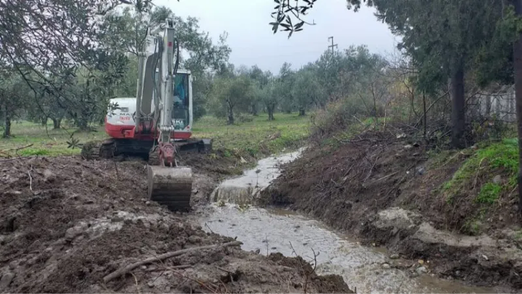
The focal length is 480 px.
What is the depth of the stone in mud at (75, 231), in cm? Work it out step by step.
Endpoints: (65, 238), (88, 222)
Actual span ≈ 38.7 cm
Span in pixels = √((88 − 65)² + (238 − 222)²) = 28 px
Distance from the camera = focal length × actual span / span in pixels = 480 × 38.7 / 28 = 663.4 cm
